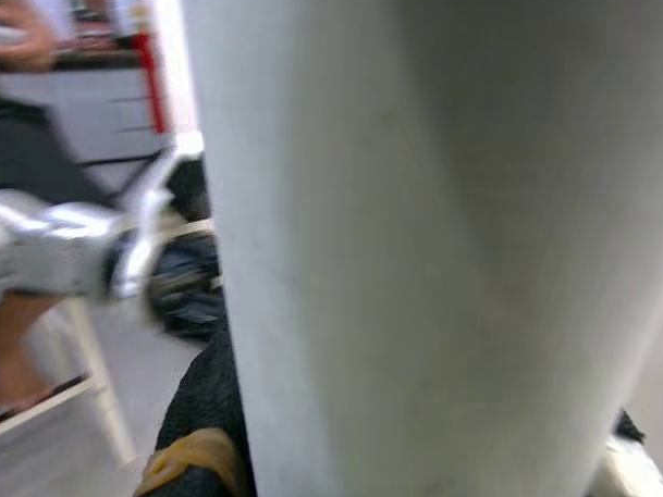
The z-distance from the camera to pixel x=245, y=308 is 0.060 metres.
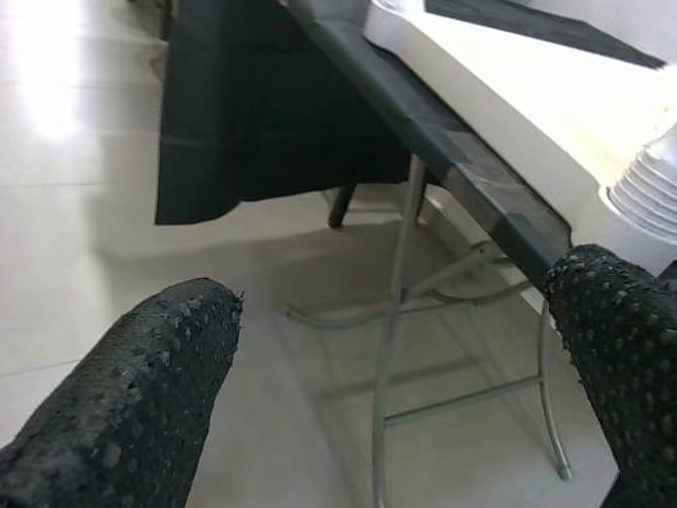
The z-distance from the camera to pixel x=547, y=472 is 1.009 metres.
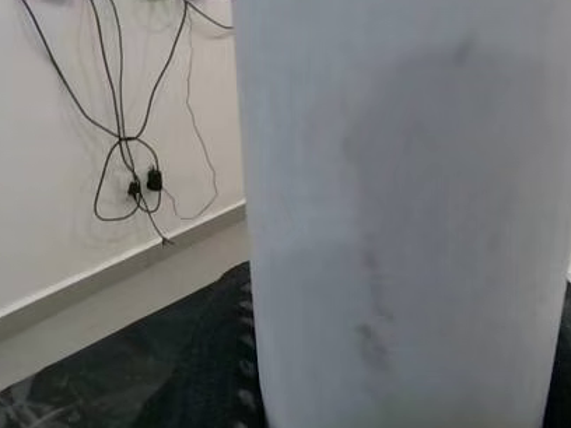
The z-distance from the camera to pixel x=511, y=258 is 0.053 metres.
